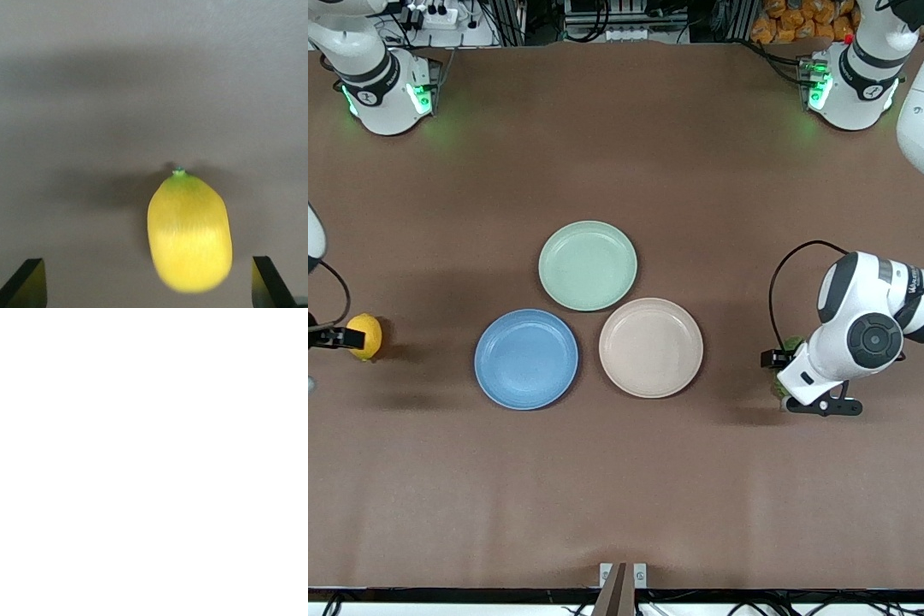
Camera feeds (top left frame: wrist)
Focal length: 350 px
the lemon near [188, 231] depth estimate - 23.0 cm
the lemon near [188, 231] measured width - 5.7 cm
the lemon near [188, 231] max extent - 9.1 cm
